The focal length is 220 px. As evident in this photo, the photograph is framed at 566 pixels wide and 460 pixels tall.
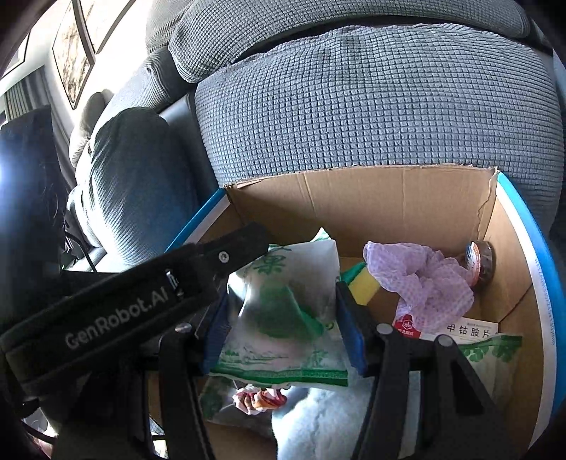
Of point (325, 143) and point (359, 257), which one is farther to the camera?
point (359, 257)

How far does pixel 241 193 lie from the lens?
0.261 meters

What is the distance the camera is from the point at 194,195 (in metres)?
0.424

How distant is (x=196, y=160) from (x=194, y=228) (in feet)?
0.898

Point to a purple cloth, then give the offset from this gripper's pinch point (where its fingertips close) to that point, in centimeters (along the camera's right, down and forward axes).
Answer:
(424,279), offset (12.0, 0.5, 2.7)

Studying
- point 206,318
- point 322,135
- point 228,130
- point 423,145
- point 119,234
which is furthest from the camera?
point 119,234

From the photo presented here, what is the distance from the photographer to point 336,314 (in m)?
0.094

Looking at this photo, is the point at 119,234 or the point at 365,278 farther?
the point at 119,234

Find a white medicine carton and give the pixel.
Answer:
[471,328]

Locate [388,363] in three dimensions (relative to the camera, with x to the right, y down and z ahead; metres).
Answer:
(0.031, 0.040, 0.051)

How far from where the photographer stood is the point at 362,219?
22.1 centimetres

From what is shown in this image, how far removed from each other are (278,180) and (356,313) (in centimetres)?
17.7

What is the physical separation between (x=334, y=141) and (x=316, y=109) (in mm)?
37

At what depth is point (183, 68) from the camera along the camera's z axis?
309mm

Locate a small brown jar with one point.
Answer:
(479,261)

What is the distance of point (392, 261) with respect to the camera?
162 millimetres

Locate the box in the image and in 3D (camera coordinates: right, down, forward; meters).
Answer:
(389, 198), at (0.102, -0.031, 0.192)

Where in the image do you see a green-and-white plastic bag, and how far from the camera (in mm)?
[283, 318], 88 mm

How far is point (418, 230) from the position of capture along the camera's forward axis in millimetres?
199

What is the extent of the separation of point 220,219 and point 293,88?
171mm

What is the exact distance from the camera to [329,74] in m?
0.168

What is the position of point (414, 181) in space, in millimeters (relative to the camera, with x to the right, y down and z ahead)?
(119, -45, 169)
